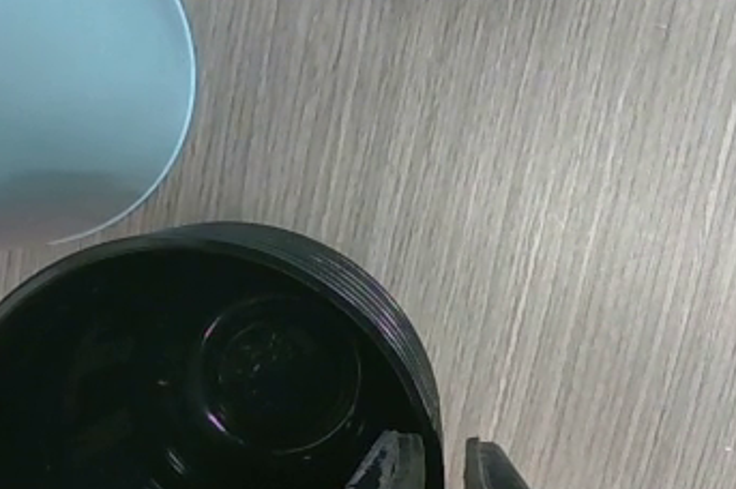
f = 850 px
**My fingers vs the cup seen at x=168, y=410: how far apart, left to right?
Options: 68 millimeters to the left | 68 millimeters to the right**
68 millimeters to the left

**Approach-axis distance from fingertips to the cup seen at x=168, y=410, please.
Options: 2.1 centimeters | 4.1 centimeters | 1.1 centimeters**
4.1 centimeters

